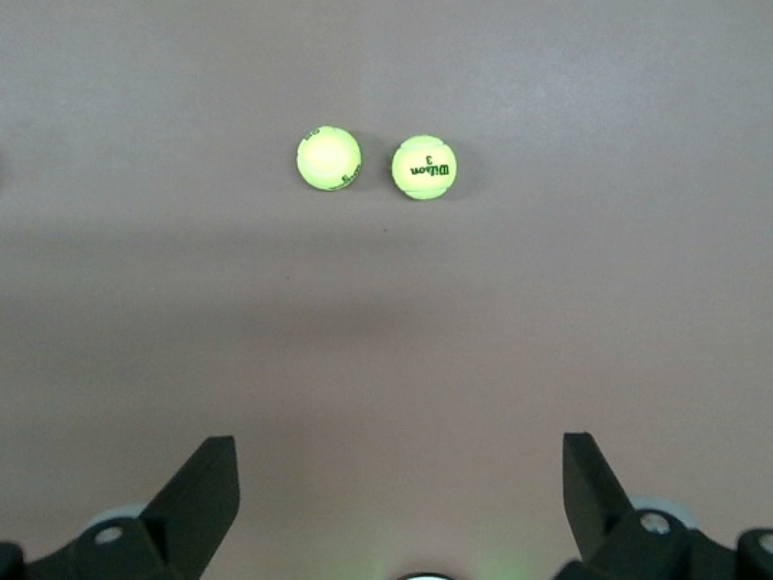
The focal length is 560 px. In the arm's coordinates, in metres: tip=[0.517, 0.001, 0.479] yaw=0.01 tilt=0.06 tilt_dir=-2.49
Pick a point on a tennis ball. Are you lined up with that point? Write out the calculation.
Tennis ball: pixel (329, 151)
Going straight down, the gripper lands at: (442, 232)
Error right in the picture: about -0.113 m
Error up in the picture: about 0.092 m
Picture right, in the arm's axes = (cos(yaw), sin(yaw)) = (cos(0.01), sin(0.01)) = (1.000, 0.010)
Picture up, in the arm's axes = (-sin(yaw), cos(yaw)) = (-0.010, 1.000)
Move = error right * picture right + error up * picture up = -0.113 * (1.000, 0.010) + 0.092 * (-0.010, 1.000) = (-0.114, 0.091) m
Target = tip + move = (0.517, 0.001) + (-0.114, 0.091) = (0.403, 0.092) m
Distance to move = sqrt((-0.114)^2 + 0.091^2) = 0.146 m
Lined up (within 0.02 m)? 0.146 >= 0.02, so no
